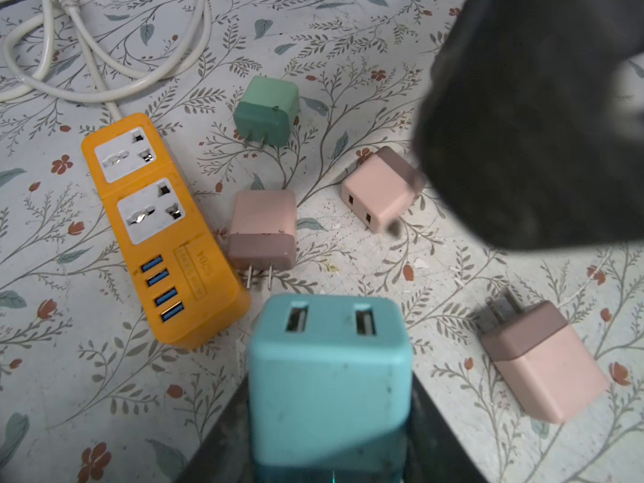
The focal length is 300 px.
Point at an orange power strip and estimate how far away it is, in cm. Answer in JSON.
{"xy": [158, 224], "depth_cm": 18.7}
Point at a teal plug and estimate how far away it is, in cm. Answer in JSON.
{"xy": [329, 373], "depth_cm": 6.9}
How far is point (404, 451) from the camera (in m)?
0.074
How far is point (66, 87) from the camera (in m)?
0.279
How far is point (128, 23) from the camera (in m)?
0.318
